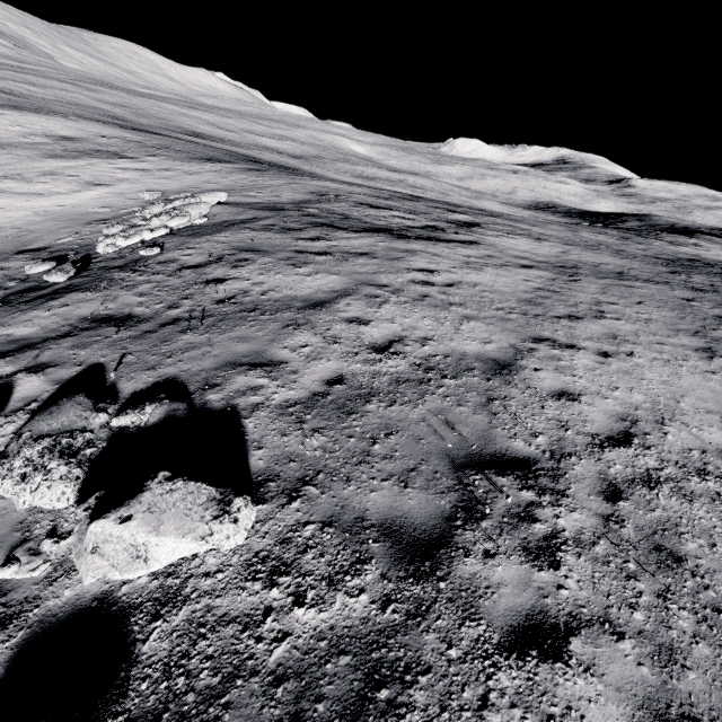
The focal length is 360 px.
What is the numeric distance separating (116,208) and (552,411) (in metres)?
18.8

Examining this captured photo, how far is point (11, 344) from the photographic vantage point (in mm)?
7203

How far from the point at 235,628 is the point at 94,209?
18857 millimetres

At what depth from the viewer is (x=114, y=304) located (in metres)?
8.45

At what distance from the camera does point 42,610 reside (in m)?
3.33

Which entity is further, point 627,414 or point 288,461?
point 627,414

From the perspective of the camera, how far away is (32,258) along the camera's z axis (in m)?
11.9

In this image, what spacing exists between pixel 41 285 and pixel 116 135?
26533 mm

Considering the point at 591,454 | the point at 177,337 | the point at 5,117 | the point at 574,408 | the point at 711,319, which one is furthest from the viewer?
the point at 5,117

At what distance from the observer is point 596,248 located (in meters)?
19.9

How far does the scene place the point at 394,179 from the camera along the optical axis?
73.9 meters

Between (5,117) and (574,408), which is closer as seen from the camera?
(574,408)

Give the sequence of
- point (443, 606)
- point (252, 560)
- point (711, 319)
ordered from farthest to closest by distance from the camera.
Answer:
point (711, 319)
point (252, 560)
point (443, 606)

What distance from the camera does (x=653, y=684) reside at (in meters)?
2.92

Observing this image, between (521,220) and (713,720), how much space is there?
2685 cm

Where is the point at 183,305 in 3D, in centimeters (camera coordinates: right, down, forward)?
(-414, -130, 841)

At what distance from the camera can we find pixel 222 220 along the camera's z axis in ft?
45.6

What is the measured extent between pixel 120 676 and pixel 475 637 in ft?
9.67

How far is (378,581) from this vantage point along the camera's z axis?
11.1 feet

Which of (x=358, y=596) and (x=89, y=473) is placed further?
(x=89, y=473)

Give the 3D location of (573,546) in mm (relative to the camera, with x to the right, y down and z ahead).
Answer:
(2290, 1998, 3887)

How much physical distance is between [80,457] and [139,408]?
0.90m

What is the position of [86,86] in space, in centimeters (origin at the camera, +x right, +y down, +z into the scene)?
(-5583, -5583, 7338)
